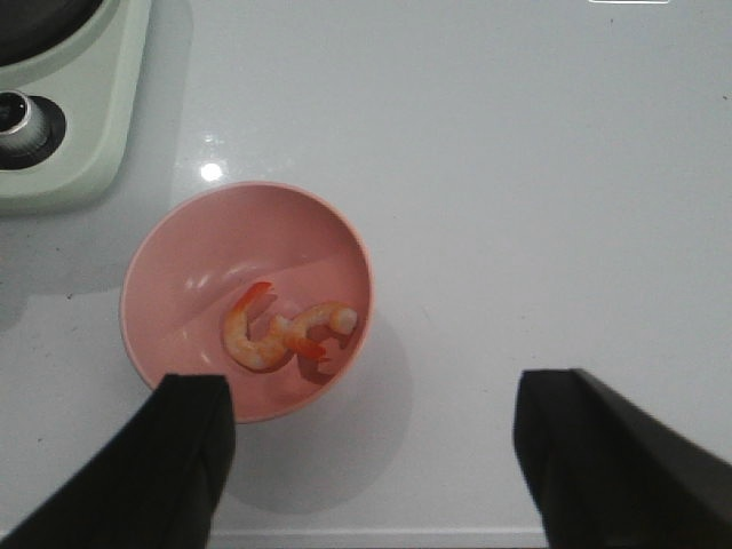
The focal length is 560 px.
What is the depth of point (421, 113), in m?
0.419
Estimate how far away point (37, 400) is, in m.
0.341
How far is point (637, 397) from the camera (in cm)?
34.3
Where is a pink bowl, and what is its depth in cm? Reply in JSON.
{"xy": [245, 233], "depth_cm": 35.0}
